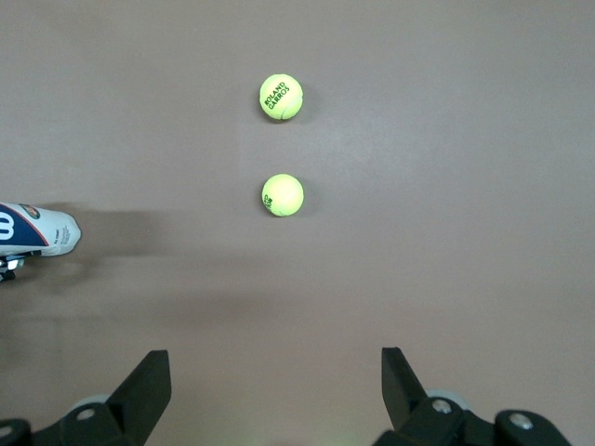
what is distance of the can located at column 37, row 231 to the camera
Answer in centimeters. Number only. 50.1
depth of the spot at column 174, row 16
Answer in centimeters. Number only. 58.7
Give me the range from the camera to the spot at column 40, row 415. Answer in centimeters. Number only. 63.8
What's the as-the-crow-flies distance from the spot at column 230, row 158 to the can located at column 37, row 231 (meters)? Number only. 0.299
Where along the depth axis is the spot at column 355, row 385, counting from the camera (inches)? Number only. 25.7
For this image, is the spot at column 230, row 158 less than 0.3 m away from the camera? no
